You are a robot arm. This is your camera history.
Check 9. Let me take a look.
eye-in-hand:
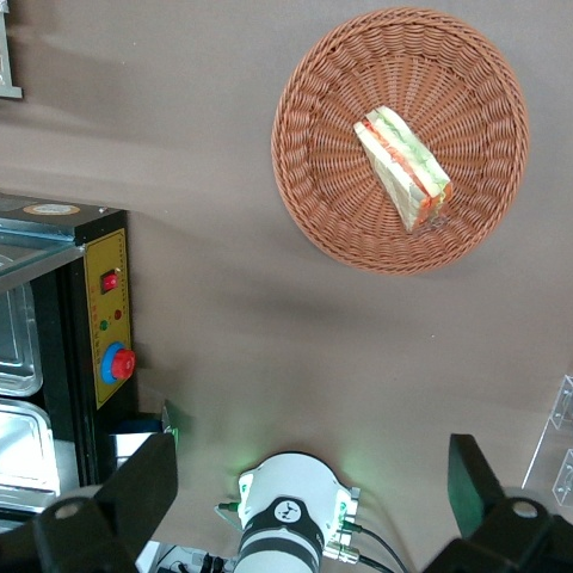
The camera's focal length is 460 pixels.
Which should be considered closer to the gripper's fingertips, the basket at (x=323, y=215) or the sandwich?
the sandwich

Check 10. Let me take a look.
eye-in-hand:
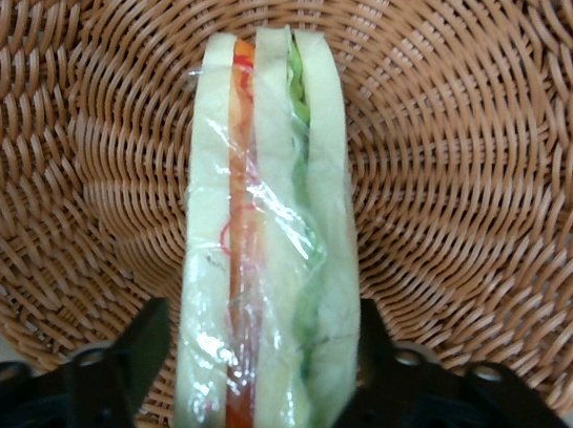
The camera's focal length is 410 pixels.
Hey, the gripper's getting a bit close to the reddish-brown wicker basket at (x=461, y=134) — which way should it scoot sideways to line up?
right

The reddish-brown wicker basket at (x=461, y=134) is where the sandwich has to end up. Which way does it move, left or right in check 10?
right

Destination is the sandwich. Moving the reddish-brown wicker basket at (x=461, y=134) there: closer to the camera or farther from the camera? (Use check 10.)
closer

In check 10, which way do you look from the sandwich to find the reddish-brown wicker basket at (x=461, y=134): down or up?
up

